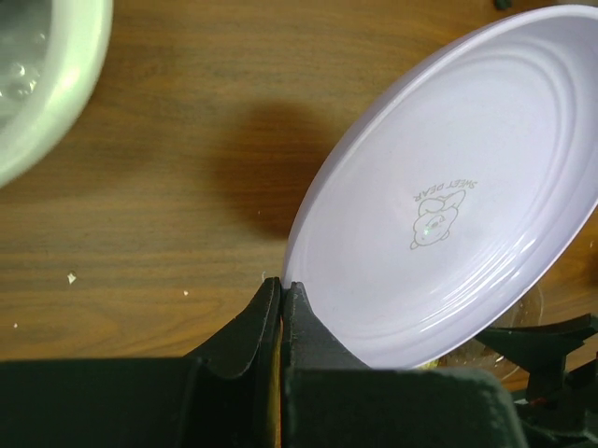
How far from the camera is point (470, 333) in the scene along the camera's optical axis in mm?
236

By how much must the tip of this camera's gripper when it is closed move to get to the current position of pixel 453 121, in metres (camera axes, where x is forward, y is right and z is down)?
(0.001, 0.069, -0.068)

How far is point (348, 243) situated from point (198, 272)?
0.189m

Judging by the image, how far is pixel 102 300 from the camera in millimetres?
294

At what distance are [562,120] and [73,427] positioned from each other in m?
0.219

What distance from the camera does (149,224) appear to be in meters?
0.293

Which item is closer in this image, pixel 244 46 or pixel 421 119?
pixel 421 119

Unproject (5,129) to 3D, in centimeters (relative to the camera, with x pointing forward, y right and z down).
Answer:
(13.1, -10.9, -3.6)

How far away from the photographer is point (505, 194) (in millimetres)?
204

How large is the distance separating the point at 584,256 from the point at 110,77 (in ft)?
1.879

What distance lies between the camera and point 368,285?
0.194 m

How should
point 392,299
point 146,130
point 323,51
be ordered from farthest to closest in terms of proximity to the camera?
1. point 323,51
2. point 146,130
3. point 392,299

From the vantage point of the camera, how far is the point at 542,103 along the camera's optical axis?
16.4cm

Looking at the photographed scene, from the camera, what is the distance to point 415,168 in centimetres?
16.0

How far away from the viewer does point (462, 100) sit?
0.142m

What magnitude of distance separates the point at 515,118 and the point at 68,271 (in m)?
0.315

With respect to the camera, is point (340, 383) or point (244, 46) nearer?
point (340, 383)

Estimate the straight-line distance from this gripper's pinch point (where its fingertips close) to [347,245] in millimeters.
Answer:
37

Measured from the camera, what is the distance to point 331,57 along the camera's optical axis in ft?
1.009

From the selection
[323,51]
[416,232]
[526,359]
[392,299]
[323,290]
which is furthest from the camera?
[526,359]

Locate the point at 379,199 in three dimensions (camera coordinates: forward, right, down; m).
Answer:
(0.161, 0.033, -0.012)

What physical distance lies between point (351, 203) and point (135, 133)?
0.660ft

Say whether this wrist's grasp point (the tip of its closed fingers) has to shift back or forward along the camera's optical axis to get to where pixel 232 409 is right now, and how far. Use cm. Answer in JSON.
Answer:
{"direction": "back", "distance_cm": 9.9}

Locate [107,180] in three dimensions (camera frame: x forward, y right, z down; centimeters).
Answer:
(27.5, -15.0, -3.5)

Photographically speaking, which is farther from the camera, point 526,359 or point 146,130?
point 526,359

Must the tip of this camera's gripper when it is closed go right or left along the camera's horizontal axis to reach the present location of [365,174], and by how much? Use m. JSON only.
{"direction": "right", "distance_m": 0.032}

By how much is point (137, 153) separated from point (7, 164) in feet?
0.498
